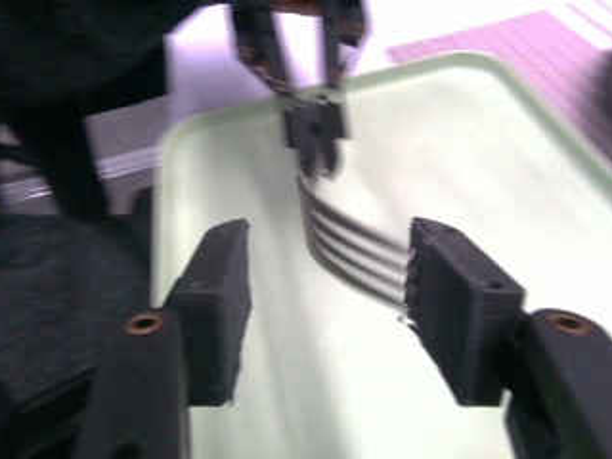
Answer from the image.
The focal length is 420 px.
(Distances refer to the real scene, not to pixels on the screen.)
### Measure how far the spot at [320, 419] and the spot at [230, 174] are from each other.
Approximately 17.5 centimetres.

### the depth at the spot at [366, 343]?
That's 20.9 centimetres.

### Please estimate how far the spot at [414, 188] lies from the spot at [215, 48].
approx 26.5 centimetres

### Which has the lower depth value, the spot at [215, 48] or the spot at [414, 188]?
The spot at [414, 188] is closer.

